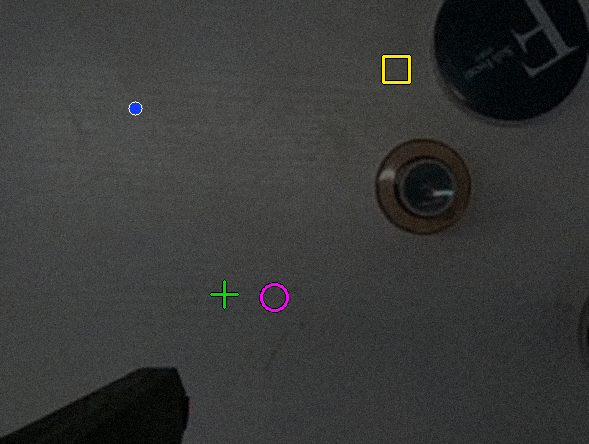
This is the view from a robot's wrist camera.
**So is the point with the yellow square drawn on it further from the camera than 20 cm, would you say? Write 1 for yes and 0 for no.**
1

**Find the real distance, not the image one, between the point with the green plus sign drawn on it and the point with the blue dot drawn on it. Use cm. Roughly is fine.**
9

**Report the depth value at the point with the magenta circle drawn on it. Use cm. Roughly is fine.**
40

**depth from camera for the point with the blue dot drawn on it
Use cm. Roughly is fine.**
40

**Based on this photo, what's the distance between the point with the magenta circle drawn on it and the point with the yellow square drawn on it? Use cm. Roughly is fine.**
11

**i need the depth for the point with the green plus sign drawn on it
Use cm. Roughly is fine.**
40

